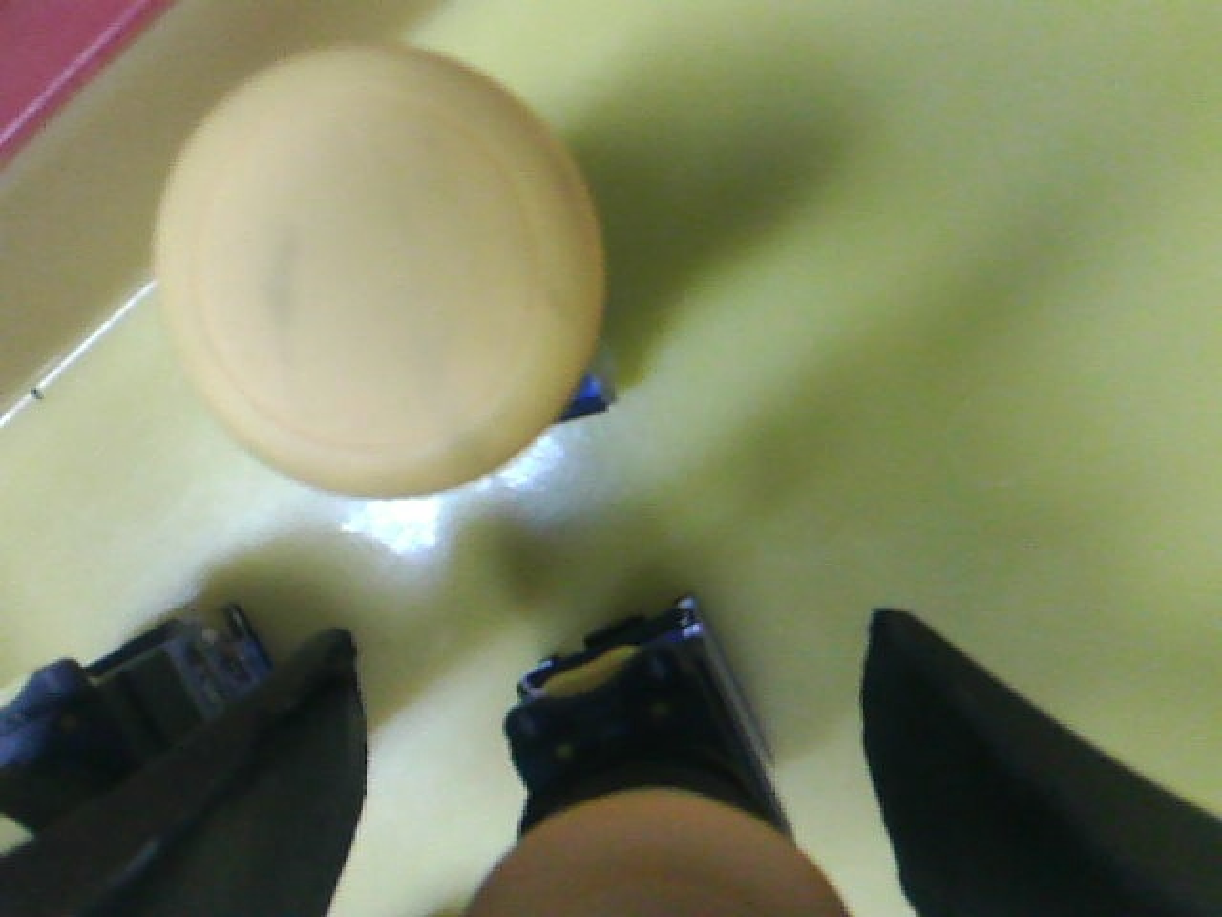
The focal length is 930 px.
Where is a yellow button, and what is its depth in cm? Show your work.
Pixel: (379, 247)
Opposite edges: (244, 86), (517, 450)
Size in pixels = √((517 − 244)² + (450 − 86)²) = 455 px
Actual size ≈ 3.9 cm
Distance from the camera = focal length × actual size ÷ size in pixels = 930 × 3.9 ÷ 455 = 8.0 cm
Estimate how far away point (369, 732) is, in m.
0.161
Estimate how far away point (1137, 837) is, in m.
0.069
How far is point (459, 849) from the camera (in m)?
0.161
